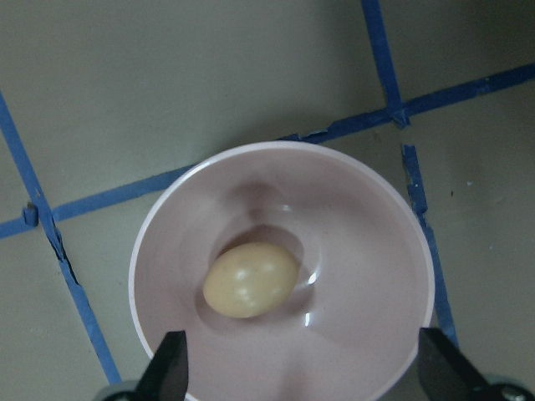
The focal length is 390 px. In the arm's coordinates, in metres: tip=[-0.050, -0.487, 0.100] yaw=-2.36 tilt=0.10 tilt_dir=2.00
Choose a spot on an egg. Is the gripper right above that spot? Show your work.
Egg: at (252, 279)
Going straight down, the gripper lands at: (294, 274)
Error right in the image ≈ -0.025 m
Error up in the image ≈ 0.001 m
Image right, in the arm's axes = (cos(yaw), sin(yaw)) = (cos(-2.36), sin(-2.36)) = (-0.710, -0.704)
Image up, in the arm's axes = (-sin(yaw), cos(yaw)) = (0.704, -0.710)
Move = error right × image right + error up × image up = -0.025 × (-0.710, -0.704) + 0.001 × (0.704, -0.710) = (0.018, 0.017) m
Target = tip + move = (-0.050, -0.487) + (0.018, 0.017) = (-0.032, -0.470) m
Length of the move = √(0.018² + 0.017²) = 0.025 m
Lined up (within 0.02 m)? 0.025 ≥ 0.02, so no
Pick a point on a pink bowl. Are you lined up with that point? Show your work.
Pink bowl: at (340, 342)
Going straight down, the gripper lands at: (294, 274)
Error right in the image ≈ 0.027 m
Error up in the image ≈ -0.038 m
Image right, in the arm's axes = (cos(yaw), sin(yaw)) = (cos(-2.36), sin(-2.36)) = (-0.710, -0.704)
Image up, in the arm's axes = (-sin(yaw), cos(yaw)) = (0.704, -0.710)
Move = error right × image right + error up × image up = 0.027 × (-0.710, -0.704) + (-0.038) × (0.704, -0.710) = (-0.046, 0.008) m
Target = tip + move = (-0.050, -0.487) + (-0.046, 0.008) = (-0.096, -0.479) m
Length of the move = √((-0.046)² + 0.008²) = 0.047 m
Lined up (within 0.02 m)? 0.047 ≥ 0.02, so no
